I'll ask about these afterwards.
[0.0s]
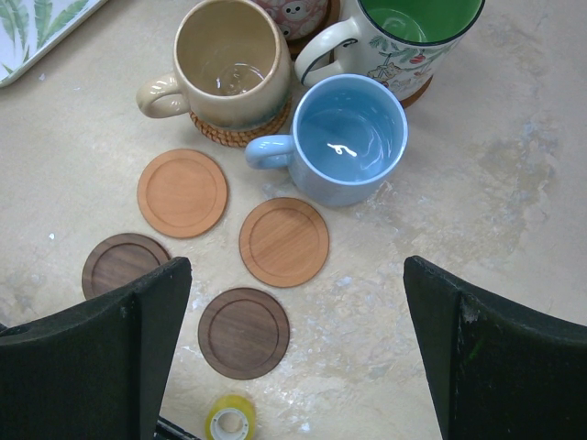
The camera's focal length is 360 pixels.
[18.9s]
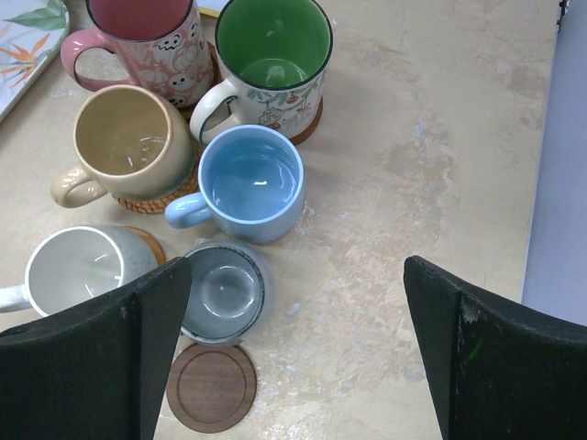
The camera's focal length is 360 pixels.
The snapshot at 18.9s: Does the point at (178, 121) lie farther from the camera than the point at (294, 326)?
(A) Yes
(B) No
B
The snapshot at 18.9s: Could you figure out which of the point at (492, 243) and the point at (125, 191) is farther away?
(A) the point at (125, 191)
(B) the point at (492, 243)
B
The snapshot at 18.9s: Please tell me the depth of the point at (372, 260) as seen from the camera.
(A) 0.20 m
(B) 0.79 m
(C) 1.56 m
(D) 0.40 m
D
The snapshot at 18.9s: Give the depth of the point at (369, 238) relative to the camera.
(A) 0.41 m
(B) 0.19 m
A
